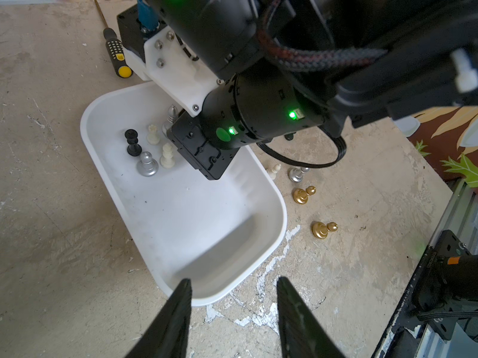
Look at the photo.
Which of the gripper's sides, right or left, faces the silver pawn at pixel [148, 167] from the wrist camera's view? Left
If you stood where the camera is, facing the same way, which way, right or left, would you turn your head to look straight at the silver pawn? Left
